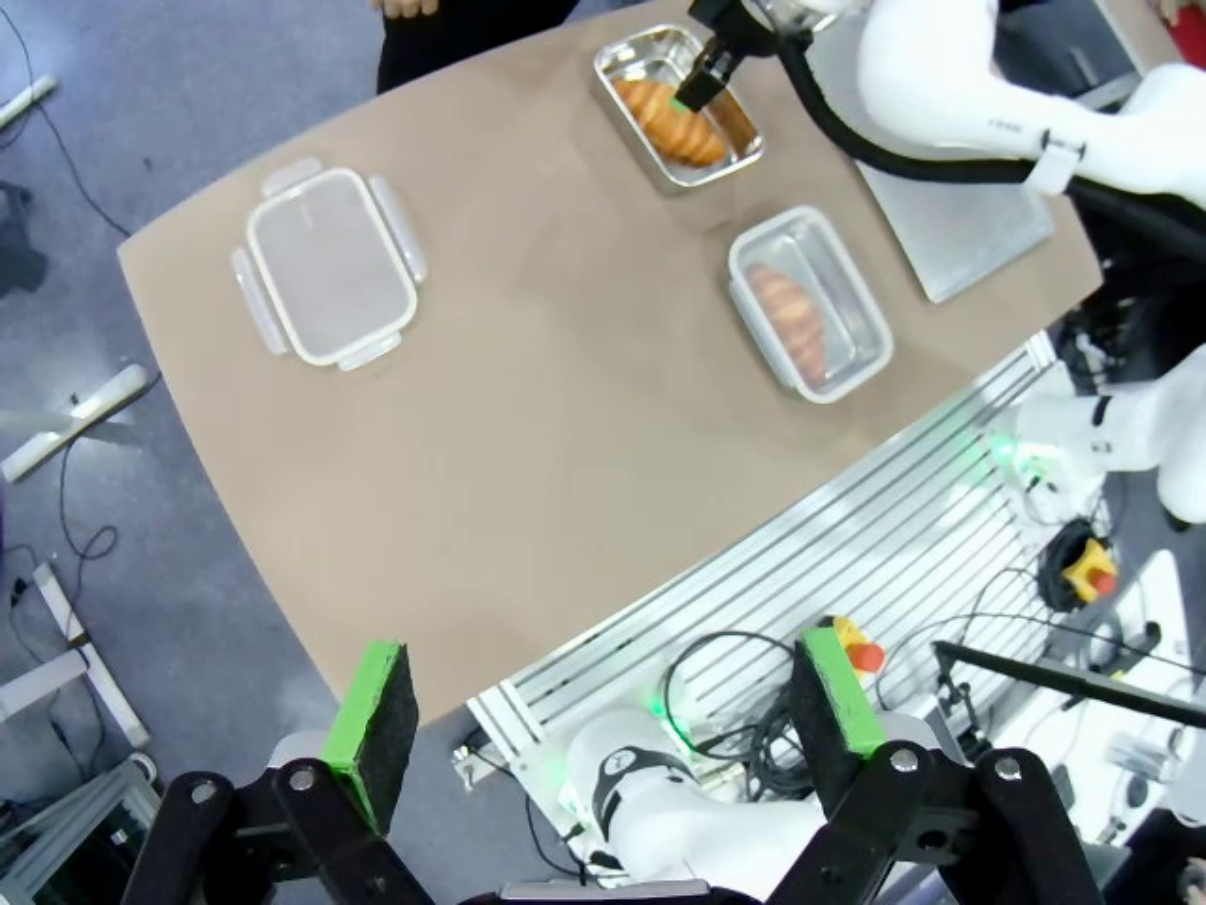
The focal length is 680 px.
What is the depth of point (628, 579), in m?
0.68
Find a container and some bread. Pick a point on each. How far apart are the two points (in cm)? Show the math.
Container: pixel (839, 338), depth ~ 72.8 cm
Bread: pixel (681, 132), depth ~ 65.8 cm
Offset in the image plane ~ 27.6 cm
Depth offset = 72.8 - 65.8 = 7.0 cm
Total distance = sqrt(offset in the image plane**2 + depth offset**2) = sqrt(27.6**2 + 7.0**2) = 28.5 cm
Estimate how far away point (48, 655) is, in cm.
121.4
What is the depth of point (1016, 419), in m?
0.93
